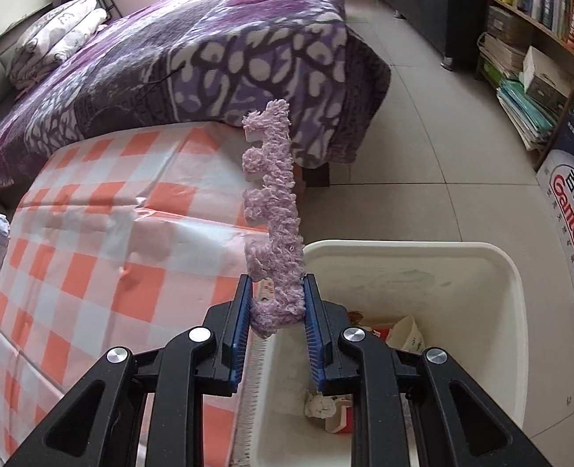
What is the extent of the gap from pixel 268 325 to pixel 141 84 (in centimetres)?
45.9

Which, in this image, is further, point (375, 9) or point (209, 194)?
point (375, 9)

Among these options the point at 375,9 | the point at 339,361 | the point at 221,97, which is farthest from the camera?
the point at 375,9

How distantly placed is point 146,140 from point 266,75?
209 mm

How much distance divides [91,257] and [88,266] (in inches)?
0.46

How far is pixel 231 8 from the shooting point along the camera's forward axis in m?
0.425

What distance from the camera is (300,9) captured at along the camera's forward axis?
351 mm

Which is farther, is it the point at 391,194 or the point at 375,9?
the point at 375,9

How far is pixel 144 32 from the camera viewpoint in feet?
1.572

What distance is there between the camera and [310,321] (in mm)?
91

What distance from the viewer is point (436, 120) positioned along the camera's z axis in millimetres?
658

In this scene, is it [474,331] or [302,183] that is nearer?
[474,331]

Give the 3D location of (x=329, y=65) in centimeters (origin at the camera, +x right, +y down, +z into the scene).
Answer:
(6.2, -23.3, 32.7)

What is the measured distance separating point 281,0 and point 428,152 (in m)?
0.500

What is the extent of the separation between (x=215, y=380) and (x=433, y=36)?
123.9cm

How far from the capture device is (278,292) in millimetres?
114

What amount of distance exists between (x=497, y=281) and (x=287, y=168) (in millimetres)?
229

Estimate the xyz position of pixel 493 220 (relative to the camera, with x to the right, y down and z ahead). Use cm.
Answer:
(46.3, -2.1, 48.2)

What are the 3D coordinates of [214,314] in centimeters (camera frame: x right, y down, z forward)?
(-2.5, 2.9, 9.1)

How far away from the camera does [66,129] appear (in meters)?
0.432

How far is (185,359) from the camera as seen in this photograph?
66mm

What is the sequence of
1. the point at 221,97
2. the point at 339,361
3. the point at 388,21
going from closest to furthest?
1. the point at 339,361
2. the point at 221,97
3. the point at 388,21

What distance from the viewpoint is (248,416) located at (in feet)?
0.565
